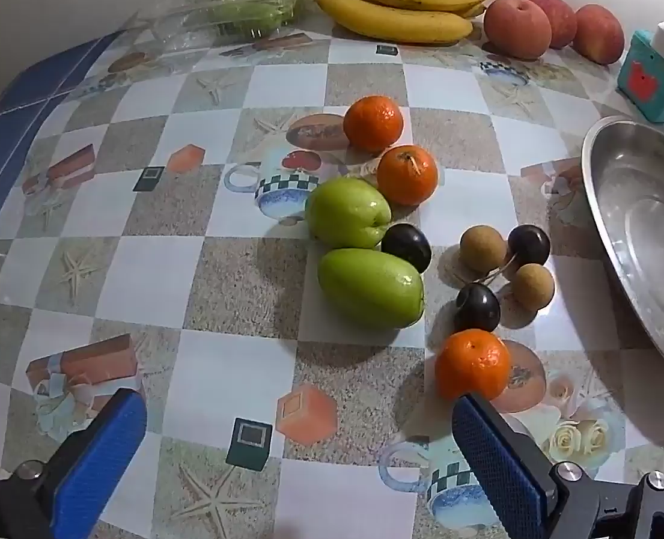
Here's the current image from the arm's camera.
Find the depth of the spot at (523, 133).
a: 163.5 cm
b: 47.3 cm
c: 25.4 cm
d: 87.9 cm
c
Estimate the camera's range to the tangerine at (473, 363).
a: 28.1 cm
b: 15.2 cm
b
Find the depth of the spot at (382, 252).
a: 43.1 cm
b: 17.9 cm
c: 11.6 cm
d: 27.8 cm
b
